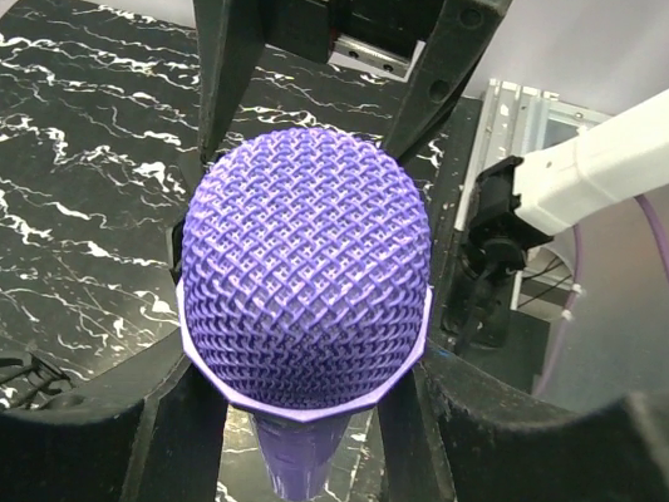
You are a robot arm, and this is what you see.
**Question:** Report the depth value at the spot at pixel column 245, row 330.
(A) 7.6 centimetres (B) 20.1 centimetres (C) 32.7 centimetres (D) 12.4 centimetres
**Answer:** A

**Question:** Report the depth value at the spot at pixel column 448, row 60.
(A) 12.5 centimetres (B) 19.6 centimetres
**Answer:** B

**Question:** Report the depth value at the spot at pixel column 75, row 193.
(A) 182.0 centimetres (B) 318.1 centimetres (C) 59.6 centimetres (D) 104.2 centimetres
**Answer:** C

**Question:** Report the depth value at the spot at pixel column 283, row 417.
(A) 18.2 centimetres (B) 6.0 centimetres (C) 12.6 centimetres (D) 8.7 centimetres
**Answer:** D

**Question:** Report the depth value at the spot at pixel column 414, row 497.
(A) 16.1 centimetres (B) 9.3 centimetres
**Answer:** B

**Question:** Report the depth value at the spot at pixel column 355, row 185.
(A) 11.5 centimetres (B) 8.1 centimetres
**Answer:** B

